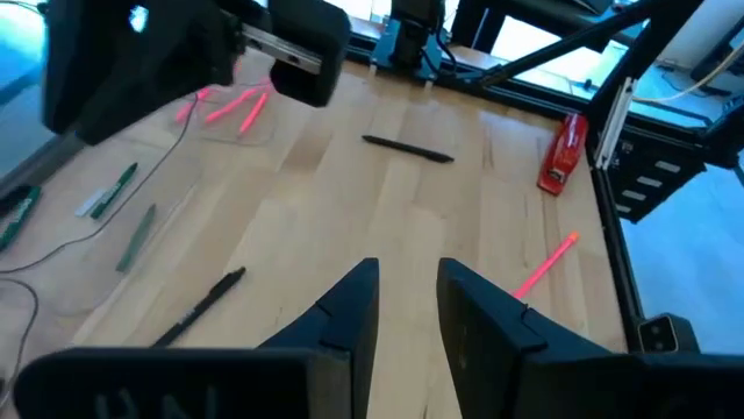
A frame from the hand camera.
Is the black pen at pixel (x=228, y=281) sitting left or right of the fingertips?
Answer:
left
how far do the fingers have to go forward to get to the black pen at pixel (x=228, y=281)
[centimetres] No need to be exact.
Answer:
25 cm
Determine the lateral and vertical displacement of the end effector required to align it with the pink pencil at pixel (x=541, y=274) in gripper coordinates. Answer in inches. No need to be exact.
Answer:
right by 8 in, down by 7 in
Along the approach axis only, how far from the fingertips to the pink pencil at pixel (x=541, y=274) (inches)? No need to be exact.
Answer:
13 in
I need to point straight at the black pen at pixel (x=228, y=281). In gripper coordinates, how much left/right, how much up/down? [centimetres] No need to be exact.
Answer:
left by 17 cm, down by 15 cm
